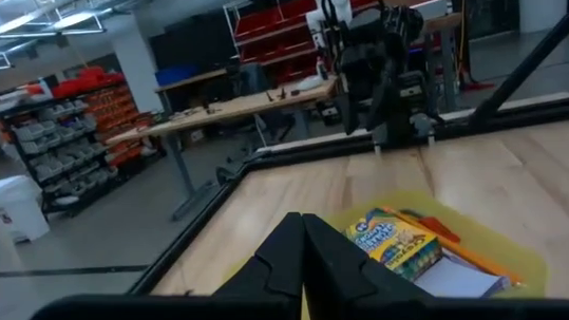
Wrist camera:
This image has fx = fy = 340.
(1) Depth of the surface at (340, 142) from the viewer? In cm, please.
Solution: 85.7
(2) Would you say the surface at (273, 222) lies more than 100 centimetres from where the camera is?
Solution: Nope.
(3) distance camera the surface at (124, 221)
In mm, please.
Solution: 3374
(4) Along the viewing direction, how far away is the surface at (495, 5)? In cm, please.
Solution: 517.7
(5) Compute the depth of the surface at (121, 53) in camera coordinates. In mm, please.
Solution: 5685
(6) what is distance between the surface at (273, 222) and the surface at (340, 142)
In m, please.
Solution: 0.341
